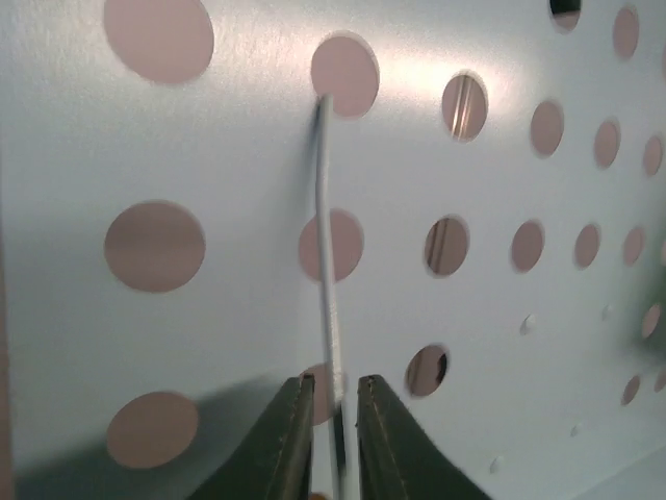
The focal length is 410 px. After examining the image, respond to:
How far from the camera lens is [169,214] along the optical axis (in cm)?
8.8

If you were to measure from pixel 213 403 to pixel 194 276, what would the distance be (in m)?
0.03

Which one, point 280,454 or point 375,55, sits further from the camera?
point 375,55

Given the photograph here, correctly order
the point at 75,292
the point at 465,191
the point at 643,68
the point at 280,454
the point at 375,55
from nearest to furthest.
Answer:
the point at 280,454 → the point at 75,292 → the point at 375,55 → the point at 465,191 → the point at 643,68

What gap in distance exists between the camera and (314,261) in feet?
0.35

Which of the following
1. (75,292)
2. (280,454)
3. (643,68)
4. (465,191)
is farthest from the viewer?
(643,68)

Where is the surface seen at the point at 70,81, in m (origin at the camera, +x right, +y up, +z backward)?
(-0.049, 0.032, -0.075)

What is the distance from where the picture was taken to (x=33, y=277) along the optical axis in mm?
78

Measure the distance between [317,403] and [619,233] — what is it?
6.62 inches

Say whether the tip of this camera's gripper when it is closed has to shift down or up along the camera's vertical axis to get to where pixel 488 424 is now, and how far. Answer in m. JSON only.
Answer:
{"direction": "down", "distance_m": 0.035}

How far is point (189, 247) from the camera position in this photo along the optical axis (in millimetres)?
91

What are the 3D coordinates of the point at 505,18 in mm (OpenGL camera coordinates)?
(55, 75, -128)

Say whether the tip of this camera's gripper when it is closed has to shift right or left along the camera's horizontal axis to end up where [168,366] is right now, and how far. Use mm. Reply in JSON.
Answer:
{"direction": "left", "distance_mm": 38}

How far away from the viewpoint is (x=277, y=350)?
10.7 centimetres

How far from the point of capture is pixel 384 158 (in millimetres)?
112

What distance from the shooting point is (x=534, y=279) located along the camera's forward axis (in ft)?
0.53

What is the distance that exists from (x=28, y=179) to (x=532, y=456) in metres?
0.22

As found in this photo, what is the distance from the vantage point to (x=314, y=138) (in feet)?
0.33

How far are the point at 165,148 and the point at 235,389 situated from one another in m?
0.06

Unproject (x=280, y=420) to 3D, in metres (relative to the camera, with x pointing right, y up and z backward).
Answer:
(-0.009, -0.029, -0.071)

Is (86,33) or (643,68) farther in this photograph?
(643,68)

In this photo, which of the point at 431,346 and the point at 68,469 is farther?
the point at 431,346

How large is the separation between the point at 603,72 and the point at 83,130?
0.595ft

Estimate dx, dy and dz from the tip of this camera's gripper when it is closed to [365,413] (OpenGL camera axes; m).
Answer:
(0.006, 0.004, 0.017)

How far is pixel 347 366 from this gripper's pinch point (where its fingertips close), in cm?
2.4

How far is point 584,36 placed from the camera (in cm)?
14.9

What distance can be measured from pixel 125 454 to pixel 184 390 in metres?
0.02
